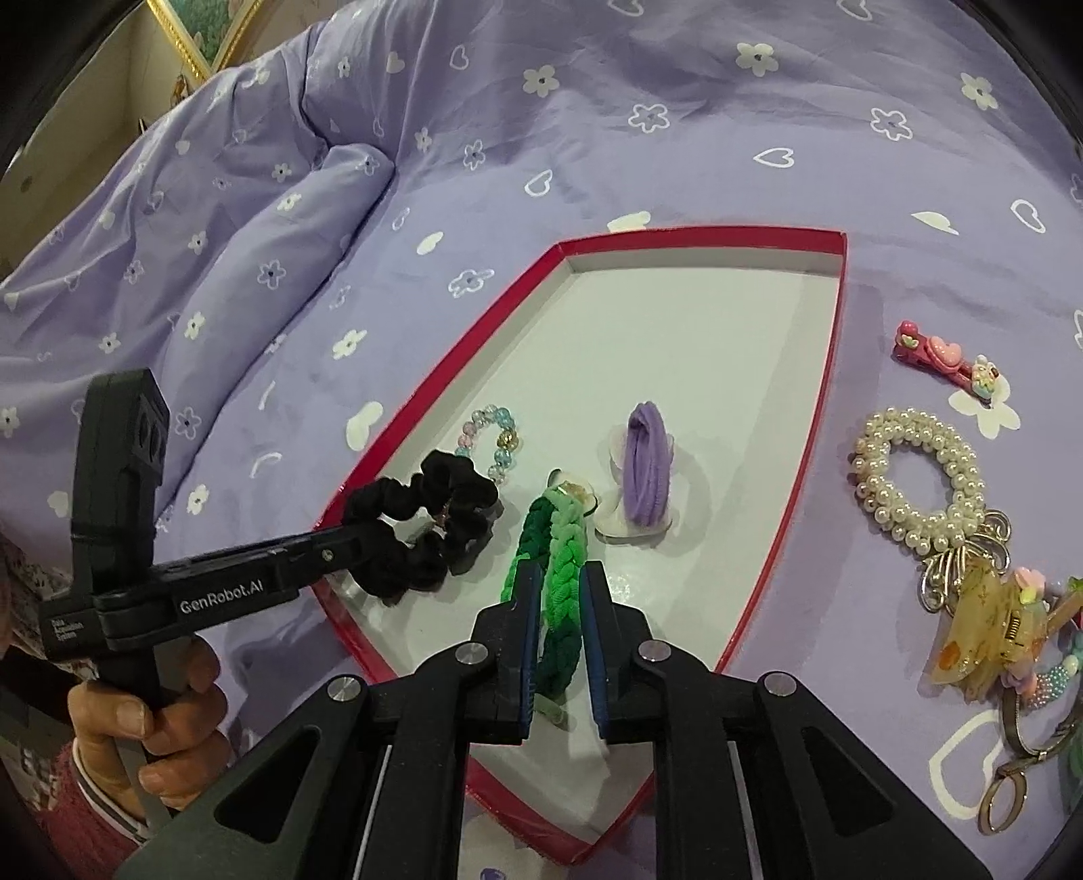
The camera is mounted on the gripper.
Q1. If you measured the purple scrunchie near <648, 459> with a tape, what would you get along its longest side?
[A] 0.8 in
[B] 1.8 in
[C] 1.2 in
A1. B

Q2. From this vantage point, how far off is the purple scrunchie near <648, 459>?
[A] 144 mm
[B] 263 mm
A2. A

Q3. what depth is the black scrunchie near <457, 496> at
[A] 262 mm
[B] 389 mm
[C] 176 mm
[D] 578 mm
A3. C

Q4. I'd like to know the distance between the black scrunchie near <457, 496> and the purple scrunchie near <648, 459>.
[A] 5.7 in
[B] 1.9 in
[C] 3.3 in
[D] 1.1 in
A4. C

